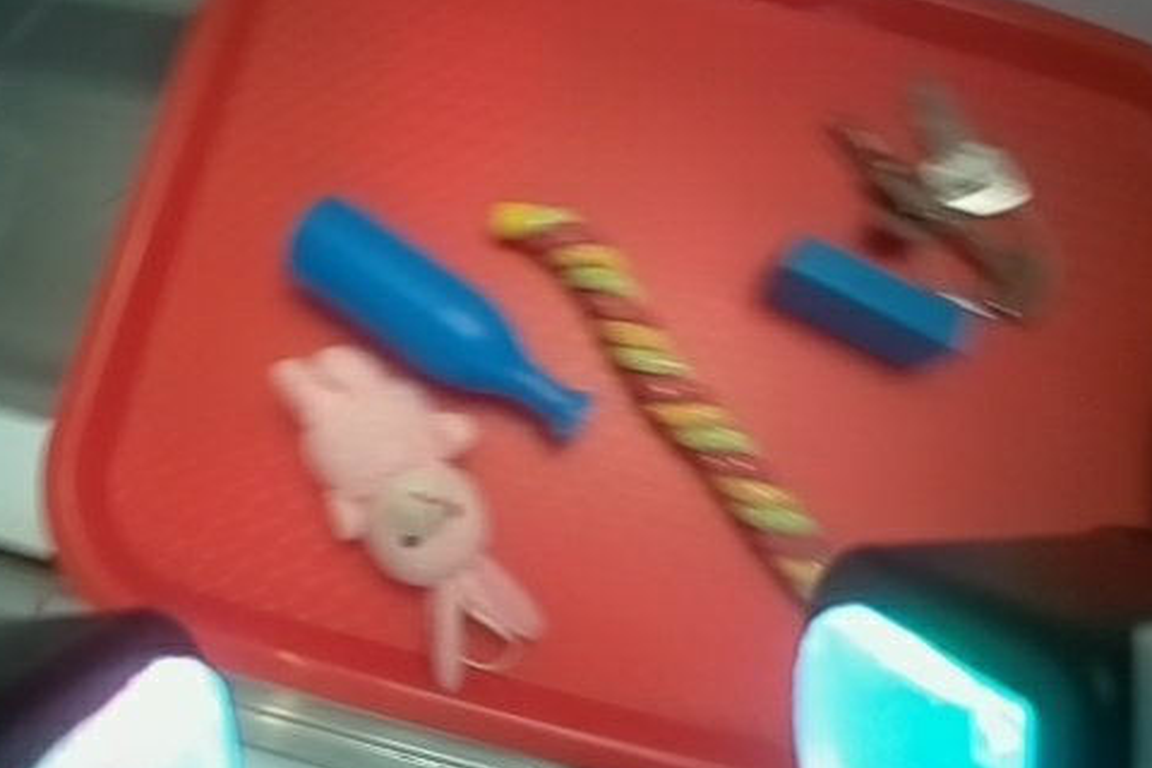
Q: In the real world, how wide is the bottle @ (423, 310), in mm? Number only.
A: 33
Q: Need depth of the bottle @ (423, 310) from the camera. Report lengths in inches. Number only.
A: 9.5
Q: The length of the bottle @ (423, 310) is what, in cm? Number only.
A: 10.9
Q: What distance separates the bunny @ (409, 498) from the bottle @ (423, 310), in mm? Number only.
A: 57
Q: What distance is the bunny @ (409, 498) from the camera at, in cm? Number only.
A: 22.5
